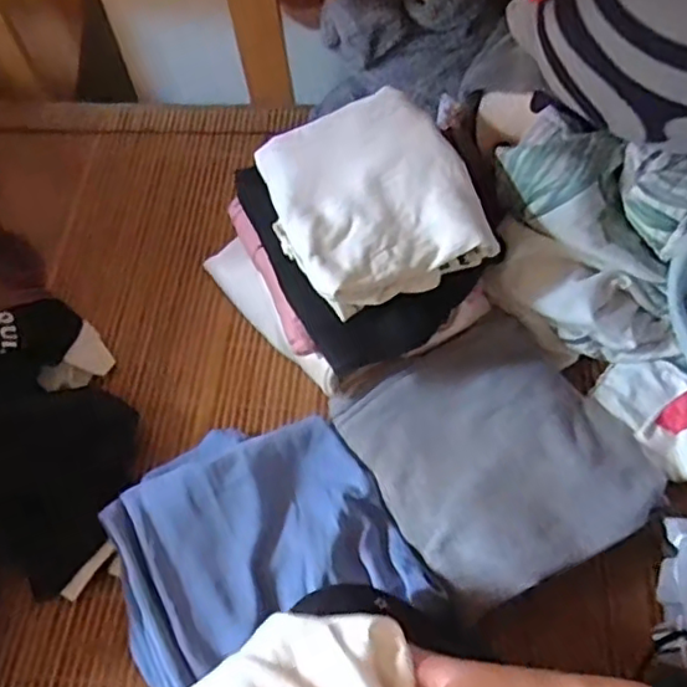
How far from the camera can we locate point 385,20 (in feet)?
2.61

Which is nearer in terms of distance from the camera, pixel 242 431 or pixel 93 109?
pixel 242 431

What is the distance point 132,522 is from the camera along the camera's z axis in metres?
0.64

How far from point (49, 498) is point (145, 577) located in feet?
0.47

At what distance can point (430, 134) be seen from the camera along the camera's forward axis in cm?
69.1

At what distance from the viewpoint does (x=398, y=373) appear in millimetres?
718

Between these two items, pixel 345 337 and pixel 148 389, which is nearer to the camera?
pixel 345 337

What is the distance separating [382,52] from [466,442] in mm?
449

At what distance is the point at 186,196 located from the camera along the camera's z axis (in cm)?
92.9

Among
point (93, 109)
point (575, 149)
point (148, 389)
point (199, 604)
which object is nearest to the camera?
point (199, 604)

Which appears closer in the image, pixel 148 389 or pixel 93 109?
pixel 148 389

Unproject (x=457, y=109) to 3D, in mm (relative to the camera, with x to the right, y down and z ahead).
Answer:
(130, -267, 824)

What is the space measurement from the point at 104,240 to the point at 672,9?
674 mm

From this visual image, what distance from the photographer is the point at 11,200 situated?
0.94m

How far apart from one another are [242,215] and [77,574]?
400mm

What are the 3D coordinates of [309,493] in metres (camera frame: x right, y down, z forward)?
(-0.031, 0.139, 0.668)

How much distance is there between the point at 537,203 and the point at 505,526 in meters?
0.30

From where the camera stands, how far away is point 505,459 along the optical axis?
0.66 meters

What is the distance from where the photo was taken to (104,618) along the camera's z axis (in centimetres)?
66.0

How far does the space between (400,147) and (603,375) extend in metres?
0.31

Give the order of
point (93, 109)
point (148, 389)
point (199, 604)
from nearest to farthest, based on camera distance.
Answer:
point (199, 604)
point (148, 389)
point (93, 109)

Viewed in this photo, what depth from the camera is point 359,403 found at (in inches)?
27.86

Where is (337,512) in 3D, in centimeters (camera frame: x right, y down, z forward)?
(-0.6, 15.3, 65.4)
